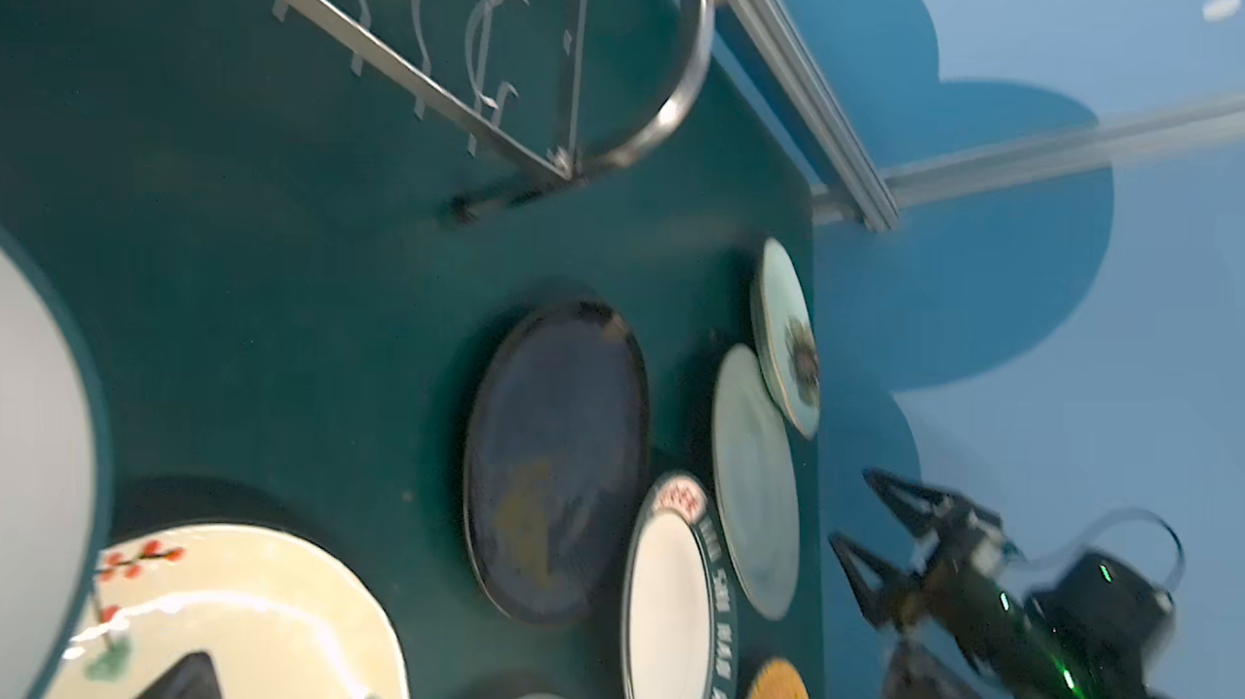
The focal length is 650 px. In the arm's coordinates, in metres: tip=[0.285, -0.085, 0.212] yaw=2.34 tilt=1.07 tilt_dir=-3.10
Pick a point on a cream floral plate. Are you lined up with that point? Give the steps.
Cream floral plate: at (248, 606)
Spot straight below the gripper: (97, 573)
Gap right in the picture ≈ 0.053 m
Gap up in the picture ≈ -0.015 m
Picture right, in the arm's axes = (cos(yaw), sin(yaw)) = (cos(2.34), sin(2.34)) = (-0.696, 0.718)
Picture up, in the arm's axes = (-sin(yaw), cos(yaw)) = (-0.718, -0.696)
Move = gap right × picture right + gap up × picture up = 0.053 × (-0.696, 0.718) + (-0.015) × (-0.718, -0.696) = (-0.026, 0.048) m
Goal = tip + move = (0.285, -0.085) + (-0.026, 0.048) = (0.259, -0.037) m
Distance to move = √((-0.026)² + 0.048²) = 0.055 m
Lined up (within 0.02 m)? 0.055 ≥ 0.02, so no
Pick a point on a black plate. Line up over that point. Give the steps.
Black plate: at (560, 402)
Spot straight below the gripper: (97, 573)
Gap right in the picture ≈ 0.240 m
Gap up in the picture ≈ 0.068 m
Picture right, in the arm's axes = (cos(yaw), sin(yaw)) = (cos(2.34), sin(2.34)) = (-0.696, 0.718)
Picture up, in the arm's axes = (-sin(yaw), cos(yaw)) = (-0.718, -0.696)
Move = gap right × picture right + gap up × picture up = 0.240 × (-0.696, 0.718) + 0.068 × (-0.718, -0.696) = (-0.216, 0.125) m
Goal = tip + move = (0.285, -0.085) + (-0.216, 0.125) = (0.069, 0.040) m
Distance to move = √((-0.216)² + 0.125²) = 0.250 m
Lined up before the move (within 0.02 m)? 0.250 ≥ 0.02, so no
